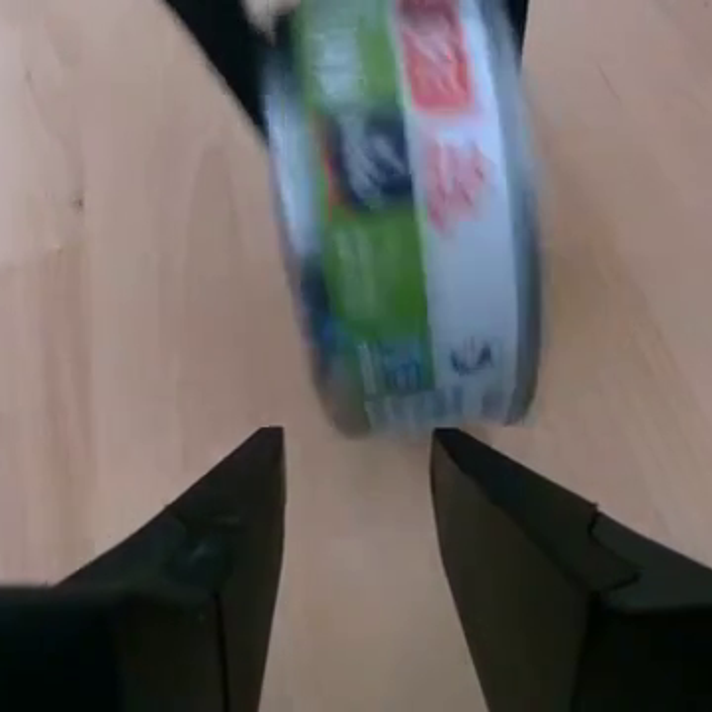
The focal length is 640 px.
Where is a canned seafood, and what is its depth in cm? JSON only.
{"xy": [390, 72], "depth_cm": 9.1}
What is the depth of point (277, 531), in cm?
8.9
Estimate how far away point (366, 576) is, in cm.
14.2
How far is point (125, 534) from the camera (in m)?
0.155
